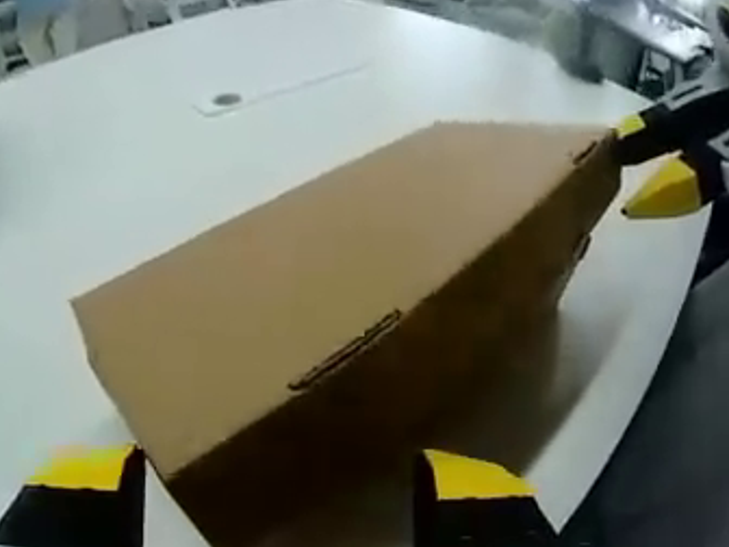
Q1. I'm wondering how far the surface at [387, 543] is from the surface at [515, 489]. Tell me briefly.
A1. Roughly 15.9 centimeters in a straight line.

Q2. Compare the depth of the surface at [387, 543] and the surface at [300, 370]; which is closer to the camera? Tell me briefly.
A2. The surface at [300, 370].

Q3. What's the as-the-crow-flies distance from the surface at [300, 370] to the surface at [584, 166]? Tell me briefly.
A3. Just about 18.4 centimeters.

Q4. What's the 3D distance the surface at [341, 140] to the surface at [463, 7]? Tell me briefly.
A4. Around 425.5 centimeters.

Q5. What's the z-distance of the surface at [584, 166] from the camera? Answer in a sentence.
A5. It's about 21.4 centimeters away.

